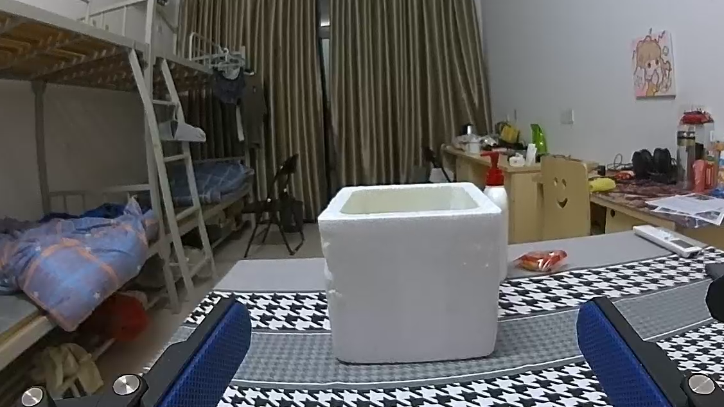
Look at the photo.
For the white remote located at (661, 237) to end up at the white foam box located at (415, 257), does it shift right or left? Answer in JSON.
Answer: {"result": "left"}
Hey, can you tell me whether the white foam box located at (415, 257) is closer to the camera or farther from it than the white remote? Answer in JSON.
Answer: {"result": "closer"}
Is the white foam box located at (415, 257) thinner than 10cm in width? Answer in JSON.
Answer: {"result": false}
